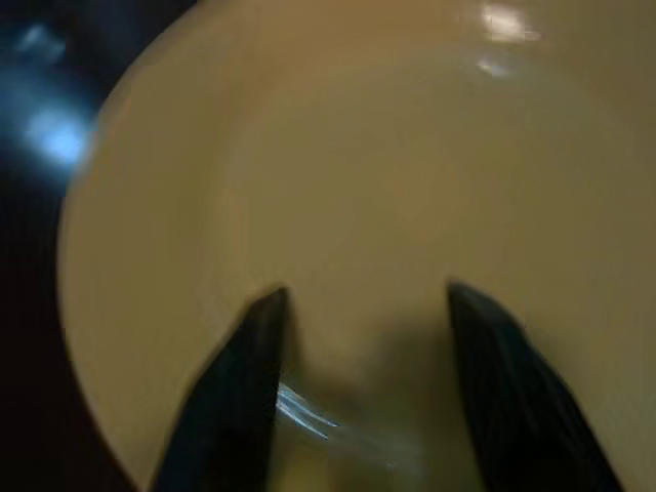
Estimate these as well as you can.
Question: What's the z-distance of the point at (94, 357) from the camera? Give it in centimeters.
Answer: Approximately 9.5 cm.

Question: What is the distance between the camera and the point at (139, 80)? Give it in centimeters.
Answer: That's 11.9 cm.

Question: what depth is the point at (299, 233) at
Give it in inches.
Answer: About 4.5 in.

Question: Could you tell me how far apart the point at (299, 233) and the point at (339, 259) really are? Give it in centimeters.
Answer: About 1.4 cm apart.

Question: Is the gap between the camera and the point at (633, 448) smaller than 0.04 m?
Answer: Nope.

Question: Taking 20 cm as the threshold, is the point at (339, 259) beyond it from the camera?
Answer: Nope.

